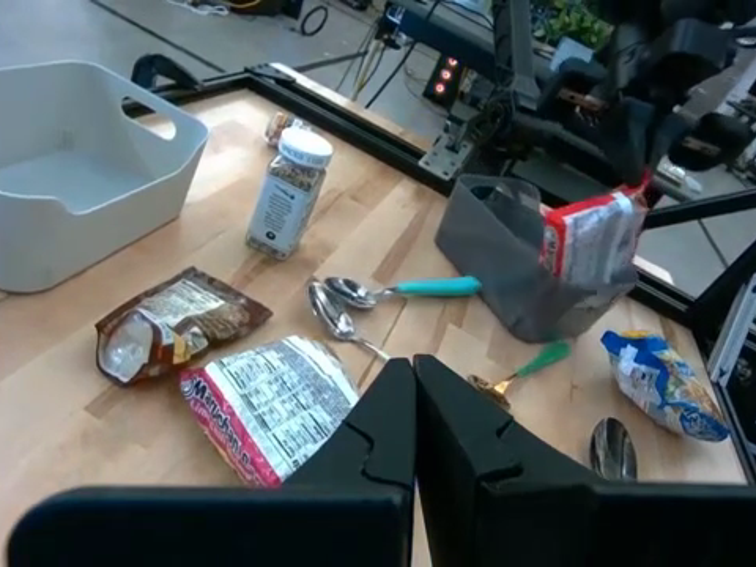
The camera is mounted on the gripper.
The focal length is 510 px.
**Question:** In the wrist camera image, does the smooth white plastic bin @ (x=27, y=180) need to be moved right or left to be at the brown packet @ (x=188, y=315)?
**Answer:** Right.

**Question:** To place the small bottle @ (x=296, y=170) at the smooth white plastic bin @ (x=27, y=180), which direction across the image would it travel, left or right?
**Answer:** Left.

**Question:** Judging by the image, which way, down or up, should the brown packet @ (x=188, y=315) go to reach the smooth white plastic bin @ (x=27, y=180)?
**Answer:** Up.

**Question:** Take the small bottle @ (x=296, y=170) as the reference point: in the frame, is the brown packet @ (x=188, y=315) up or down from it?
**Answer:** Down.

